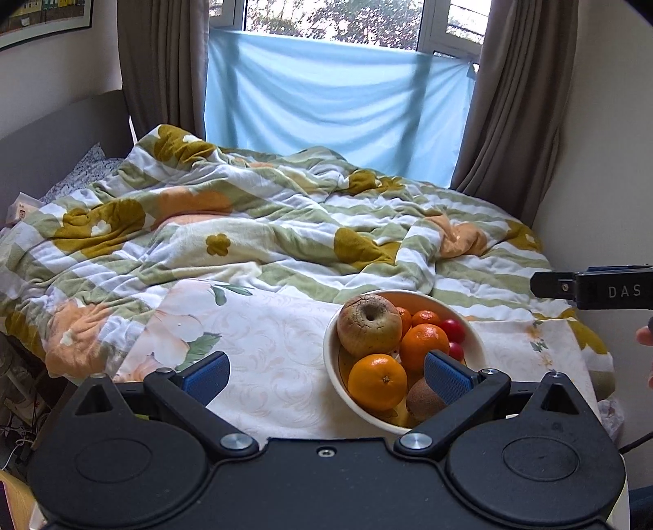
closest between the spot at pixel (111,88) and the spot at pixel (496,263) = spot at pixel (496,263)
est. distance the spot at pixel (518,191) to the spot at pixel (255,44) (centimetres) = 144.7
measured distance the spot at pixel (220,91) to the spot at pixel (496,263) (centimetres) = 146.5
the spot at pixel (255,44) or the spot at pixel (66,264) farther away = spot at pixel (255,44)
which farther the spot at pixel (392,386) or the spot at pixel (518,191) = spot at pixel (518,191)
